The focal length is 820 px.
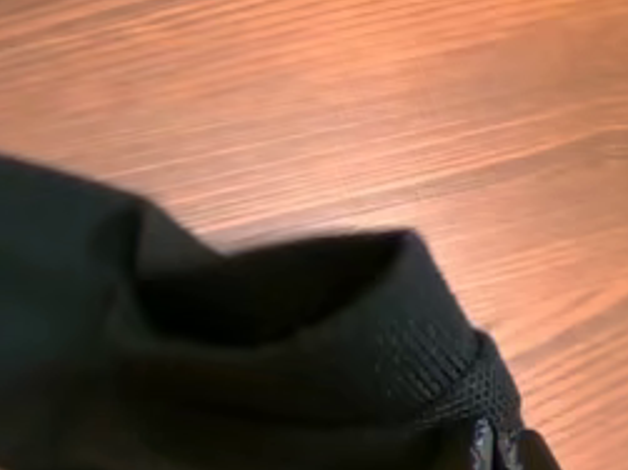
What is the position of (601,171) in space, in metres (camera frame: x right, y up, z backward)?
(0.192, 0.042, -0.520)

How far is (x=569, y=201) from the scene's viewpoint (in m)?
0.511

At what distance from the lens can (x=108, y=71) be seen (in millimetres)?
500

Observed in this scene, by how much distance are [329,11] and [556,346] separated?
25.7cm

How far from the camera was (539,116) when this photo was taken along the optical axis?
524 mm

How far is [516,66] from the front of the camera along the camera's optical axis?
53.2cm

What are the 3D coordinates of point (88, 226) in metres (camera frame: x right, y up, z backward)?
(-0.109, 0.006, -0.444)

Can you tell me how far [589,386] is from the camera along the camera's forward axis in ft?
1.583

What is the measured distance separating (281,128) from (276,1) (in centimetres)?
8.7

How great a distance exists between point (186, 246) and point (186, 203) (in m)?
0.038

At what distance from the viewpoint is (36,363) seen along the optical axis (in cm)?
41.9

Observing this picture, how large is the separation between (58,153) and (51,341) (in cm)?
11.6

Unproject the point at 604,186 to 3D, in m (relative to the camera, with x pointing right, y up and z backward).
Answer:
(0.192, 0.032, -0.517)

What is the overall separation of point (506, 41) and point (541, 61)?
28 millimetres

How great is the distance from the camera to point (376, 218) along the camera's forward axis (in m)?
0.495

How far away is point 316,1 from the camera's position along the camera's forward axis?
52.7cm

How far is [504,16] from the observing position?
541 mm
